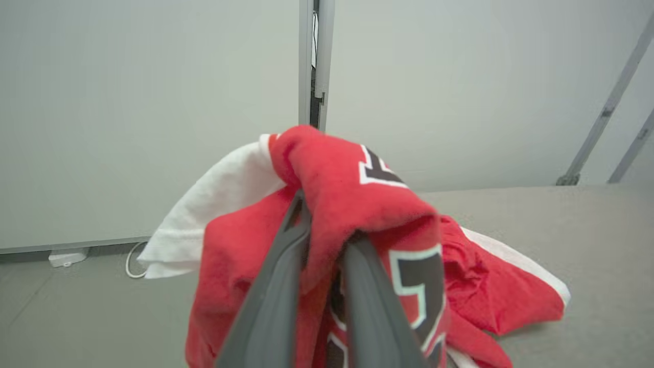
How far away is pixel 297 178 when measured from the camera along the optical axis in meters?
0.10

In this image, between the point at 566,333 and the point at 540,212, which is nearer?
the point at 566,333

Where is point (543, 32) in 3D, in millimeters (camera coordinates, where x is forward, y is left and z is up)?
(676, -625, 426)

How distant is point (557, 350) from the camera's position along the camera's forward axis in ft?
0.79

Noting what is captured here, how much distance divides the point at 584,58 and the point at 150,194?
138.9 centimetres

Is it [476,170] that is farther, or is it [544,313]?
[476,170]

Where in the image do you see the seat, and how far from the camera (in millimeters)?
(572, 230), 413 millimeters

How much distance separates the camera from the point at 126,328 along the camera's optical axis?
1.909 feet

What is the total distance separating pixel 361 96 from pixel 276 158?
0.63 m

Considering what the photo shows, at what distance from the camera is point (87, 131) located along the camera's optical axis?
1.847 feet

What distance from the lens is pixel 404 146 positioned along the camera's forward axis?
784 millimetres

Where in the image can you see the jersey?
(347, 179)

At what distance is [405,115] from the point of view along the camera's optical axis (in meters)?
0.72

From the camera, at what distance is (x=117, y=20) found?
476 mm

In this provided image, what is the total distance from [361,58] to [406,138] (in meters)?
0.28

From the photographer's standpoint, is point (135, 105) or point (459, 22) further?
point (459, 22)

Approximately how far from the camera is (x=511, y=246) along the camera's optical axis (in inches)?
14.77

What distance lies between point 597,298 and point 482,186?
28.50 inches

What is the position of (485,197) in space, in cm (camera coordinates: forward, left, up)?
(52.3, -33.9, -3.5)
